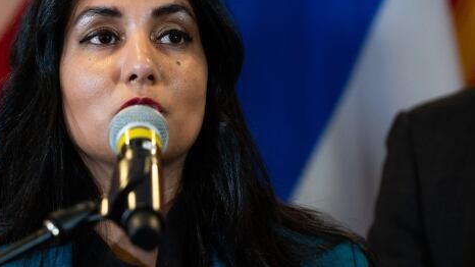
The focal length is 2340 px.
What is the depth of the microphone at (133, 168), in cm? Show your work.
Edge pixels: (140, 104), (137, 246)
True size across the view ≈ 17.7 cm
Size in the image = √((140 − 137)² + (246 − 104)²) = 142 px
Distance from the camera = focal length × true size ÷ size in the image = 2340 × 17.7 ÷ 142 = 291.7 cm
